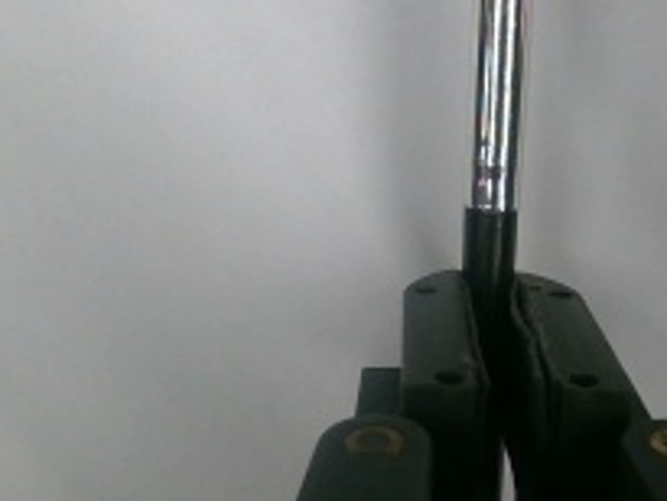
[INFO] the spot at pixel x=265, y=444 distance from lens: 13.1 cm
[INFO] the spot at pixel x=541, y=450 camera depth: 7.4 cm
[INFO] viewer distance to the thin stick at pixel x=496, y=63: 8.0 cm
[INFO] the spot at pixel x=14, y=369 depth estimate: 13.4 cm
